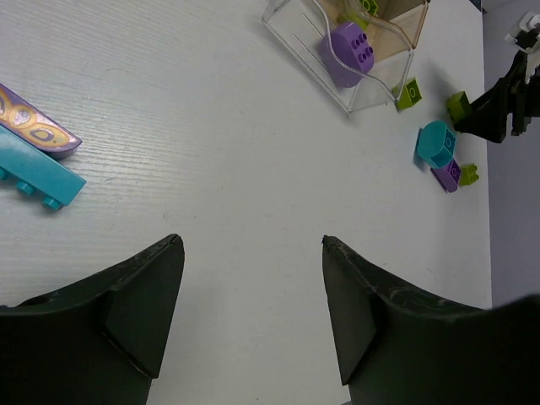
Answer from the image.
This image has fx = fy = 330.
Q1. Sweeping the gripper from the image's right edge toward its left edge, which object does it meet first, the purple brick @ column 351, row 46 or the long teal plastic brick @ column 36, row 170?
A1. the purple brick

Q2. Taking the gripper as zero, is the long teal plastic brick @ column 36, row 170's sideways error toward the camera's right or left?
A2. left

